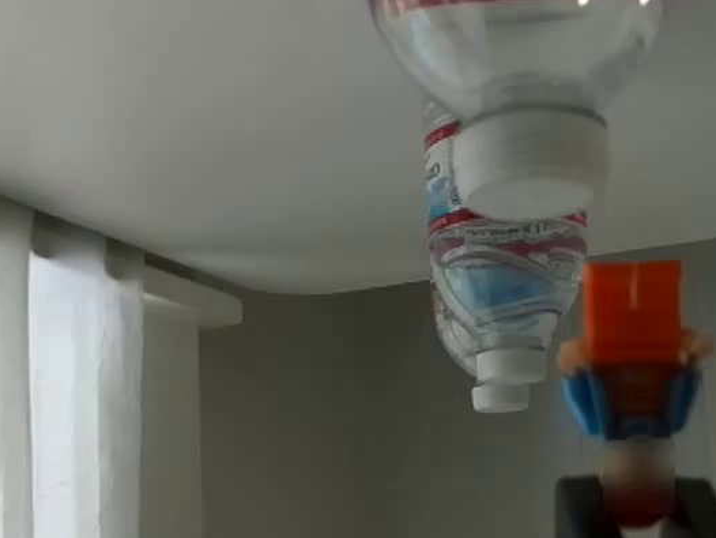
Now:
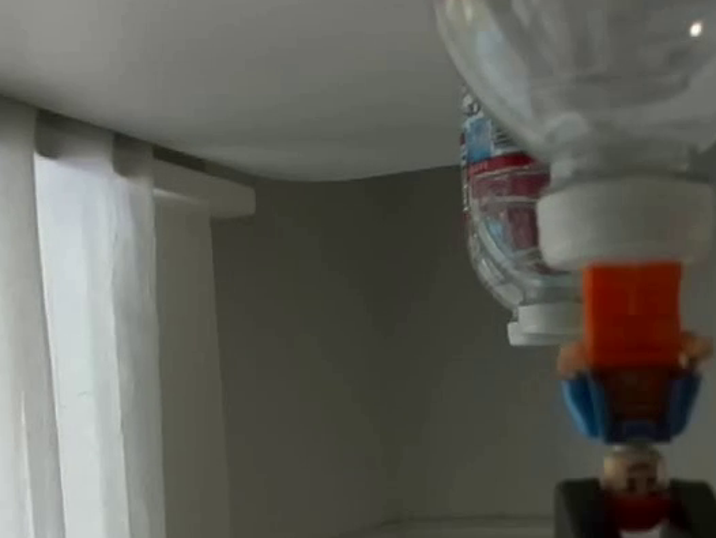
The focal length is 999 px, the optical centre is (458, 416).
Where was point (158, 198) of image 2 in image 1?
[147, 302]
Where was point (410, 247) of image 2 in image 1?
[394, 363]
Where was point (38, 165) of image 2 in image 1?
[33, 263]
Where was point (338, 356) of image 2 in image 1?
[320, 467]
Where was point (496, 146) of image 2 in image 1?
[452, 197]
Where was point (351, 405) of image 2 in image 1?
[333, 516]
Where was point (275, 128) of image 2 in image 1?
[260, 234]
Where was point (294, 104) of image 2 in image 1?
[278, 208]
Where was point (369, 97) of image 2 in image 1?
[348, 202]
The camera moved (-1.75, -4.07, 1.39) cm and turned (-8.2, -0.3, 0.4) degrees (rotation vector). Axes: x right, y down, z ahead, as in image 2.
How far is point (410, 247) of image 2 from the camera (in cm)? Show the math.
Match in image 1: (394, 363)
Lens distortion: small
Without the rotation = (394, 363) rotated by (8.2, 0.3, -0.4) degrees = (397, 218)
Shift in y = 218 − 247 = -29 px
Pixels from centre = 218 − 416 = -198 px
Depth = (focal length × move down − pixels from centre × move ahead) ÷ shift = (999 × (-4.07) − (-198) × 1.39) ÷ (-29) = (-4065.93 − (-275.22)) ÷ (-29) = -3790.71 ÷ (-29) = 130.7 cm
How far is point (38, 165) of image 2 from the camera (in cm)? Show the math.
Match in image 1: (33, 263)
Lens distortion: small
Without the rotation = (33, 263) rotated by (8.2, 0.3, -0.4) degrees = (24, 116)
Shift in y = 116 − 165 = -49 px
Pixels from centre = 116 − 416 = -300 px
Depth = (focal length × move down − pixels from centre × move ahead) ÷ shift = (999 × (-4.07) − (-300) × 1.39) ÷ (-49) = (-4065.93 − (-417)) ÷ (-49) = -3648.93 ÷ (-49) = 74.5 cm
